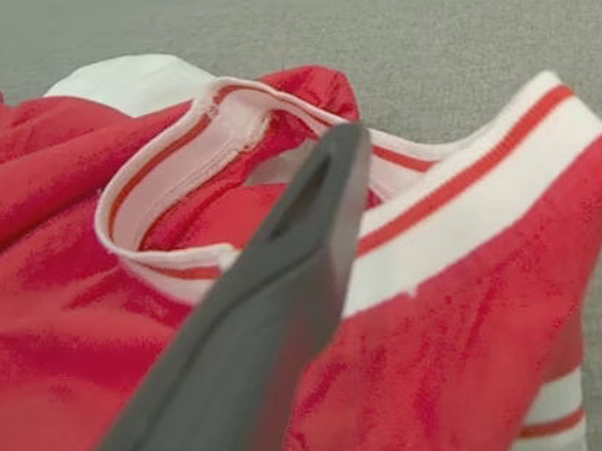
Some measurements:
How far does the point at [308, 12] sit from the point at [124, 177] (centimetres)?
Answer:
18.4 centimetres.
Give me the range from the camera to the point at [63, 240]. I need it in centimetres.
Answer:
22.5 centimetres.
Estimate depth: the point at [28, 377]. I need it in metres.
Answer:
0.208 metres.
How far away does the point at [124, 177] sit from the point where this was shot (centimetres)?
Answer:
22.6 centimetres.
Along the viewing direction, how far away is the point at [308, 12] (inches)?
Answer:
14.7 inches.
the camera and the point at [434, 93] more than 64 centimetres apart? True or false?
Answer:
False.
